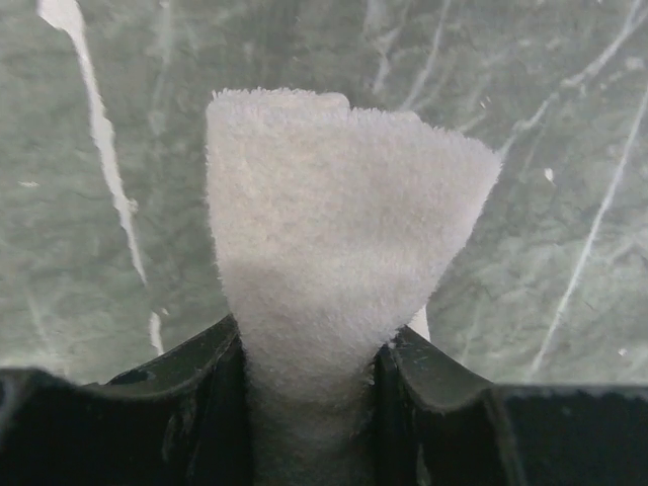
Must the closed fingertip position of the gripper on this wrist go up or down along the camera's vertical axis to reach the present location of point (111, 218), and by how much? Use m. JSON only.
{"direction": "up", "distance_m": 0.027}

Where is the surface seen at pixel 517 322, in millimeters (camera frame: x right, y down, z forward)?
(87, 36, 193)

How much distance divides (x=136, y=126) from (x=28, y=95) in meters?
0.03

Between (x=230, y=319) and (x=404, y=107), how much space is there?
0.315 feet

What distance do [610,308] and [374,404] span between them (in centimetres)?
16.0

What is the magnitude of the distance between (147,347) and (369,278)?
106 mm

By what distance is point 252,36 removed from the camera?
13.8 cm

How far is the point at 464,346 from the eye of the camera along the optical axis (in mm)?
191

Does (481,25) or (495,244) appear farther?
(495,244)

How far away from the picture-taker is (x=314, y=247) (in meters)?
0.09

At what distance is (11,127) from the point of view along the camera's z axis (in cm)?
13.2

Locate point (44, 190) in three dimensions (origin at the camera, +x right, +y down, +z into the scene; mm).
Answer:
(-87, -16, 138)

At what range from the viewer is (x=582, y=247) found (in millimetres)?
189

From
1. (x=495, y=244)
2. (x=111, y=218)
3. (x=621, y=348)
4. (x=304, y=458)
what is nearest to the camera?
(x=304, y=458)

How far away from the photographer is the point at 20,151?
0.13 metres

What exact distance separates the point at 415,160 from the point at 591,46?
0.434 feet

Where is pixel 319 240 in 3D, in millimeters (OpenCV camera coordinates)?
(-1, 0, 85)

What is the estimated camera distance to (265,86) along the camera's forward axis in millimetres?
143

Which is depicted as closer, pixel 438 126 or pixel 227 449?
pixel 227 449

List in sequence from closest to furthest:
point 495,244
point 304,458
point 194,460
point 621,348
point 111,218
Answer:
point 194,460 < point 304,458 < point 111,218 < point 495,244 < point 621,348

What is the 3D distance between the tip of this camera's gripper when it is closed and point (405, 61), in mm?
87

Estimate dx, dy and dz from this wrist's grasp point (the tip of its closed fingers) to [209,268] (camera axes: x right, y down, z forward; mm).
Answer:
(-39, -9, 7)

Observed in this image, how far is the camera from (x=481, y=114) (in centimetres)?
16.2

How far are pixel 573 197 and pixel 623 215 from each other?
30 mm

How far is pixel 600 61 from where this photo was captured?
0.17 m

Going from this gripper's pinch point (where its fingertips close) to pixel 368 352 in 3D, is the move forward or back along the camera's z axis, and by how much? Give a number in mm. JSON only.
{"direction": "back", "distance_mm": 52}
